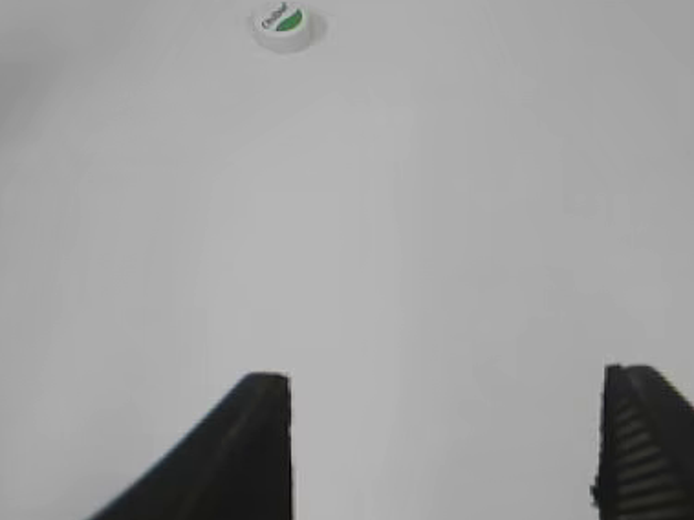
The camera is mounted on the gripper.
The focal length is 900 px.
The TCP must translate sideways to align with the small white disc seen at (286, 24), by 3.3 inches to the left.
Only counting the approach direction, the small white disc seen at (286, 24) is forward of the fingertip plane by 15.9 inches.
